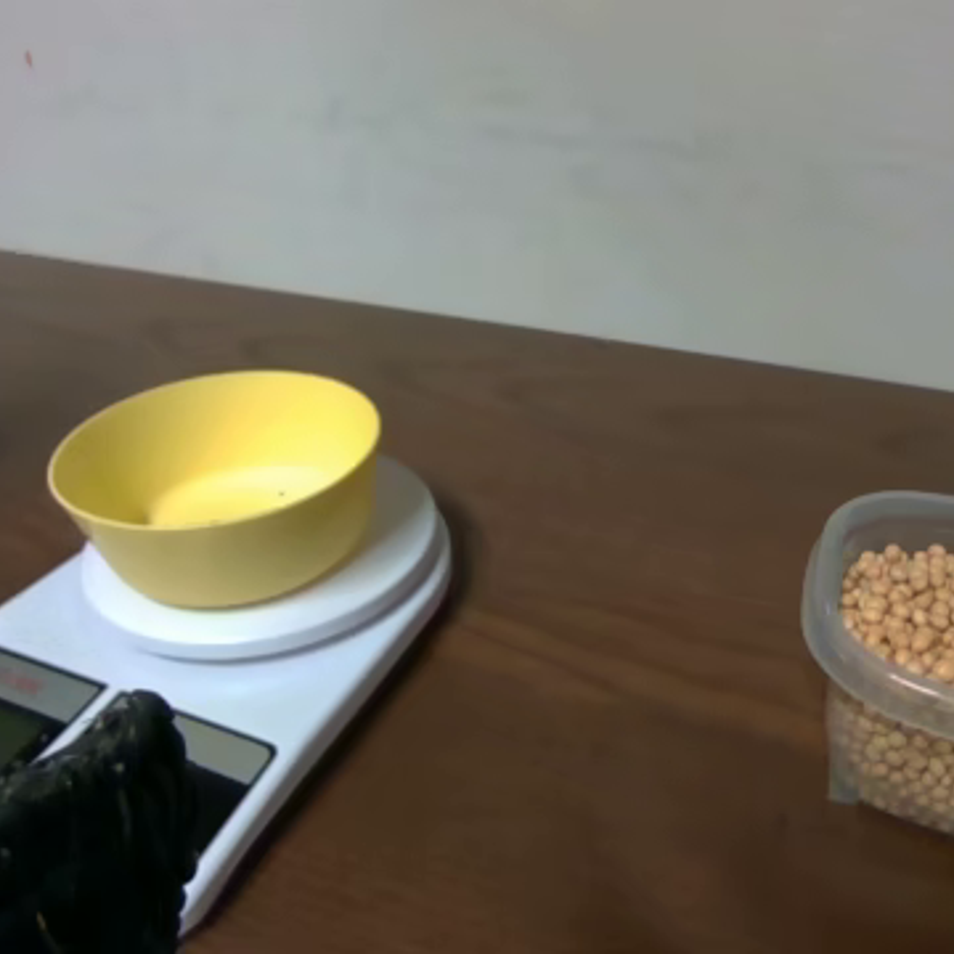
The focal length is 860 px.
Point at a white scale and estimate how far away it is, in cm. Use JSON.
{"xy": [266, 671], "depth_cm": 30.7}
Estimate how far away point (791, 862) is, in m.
0.273
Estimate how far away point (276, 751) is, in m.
0.280
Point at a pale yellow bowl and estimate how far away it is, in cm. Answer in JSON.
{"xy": [213, 478], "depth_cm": 36.9}
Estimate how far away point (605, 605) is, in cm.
38.0
